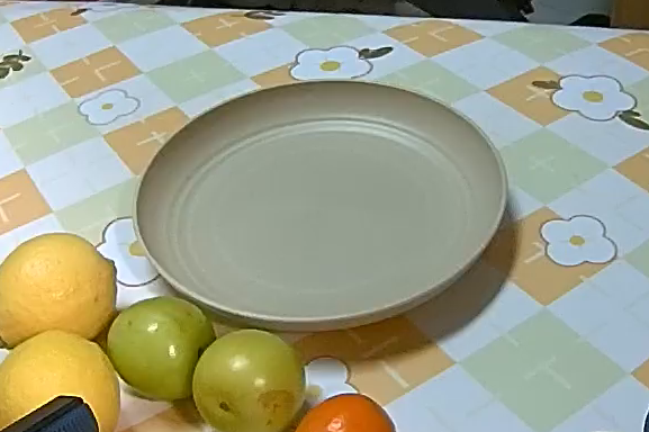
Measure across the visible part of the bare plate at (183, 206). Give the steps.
True size ≈ 19.6 cm
Opposite edges: (136, 226), (508, 184)
Apparent size = √((508 - 136)² + (226 - 184)²) = 374 px
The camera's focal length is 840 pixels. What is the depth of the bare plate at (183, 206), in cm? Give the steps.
Depth = focal length × true size / apparent size = 840 × 19.6 / 374 = 44.0 cm
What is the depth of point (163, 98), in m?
0.557
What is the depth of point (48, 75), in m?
0.588
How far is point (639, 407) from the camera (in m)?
0.355
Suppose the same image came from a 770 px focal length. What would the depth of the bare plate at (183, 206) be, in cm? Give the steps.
Depth = focal length × true size / apparent size = 770 × 19.6 / 374 = 40.4 cm
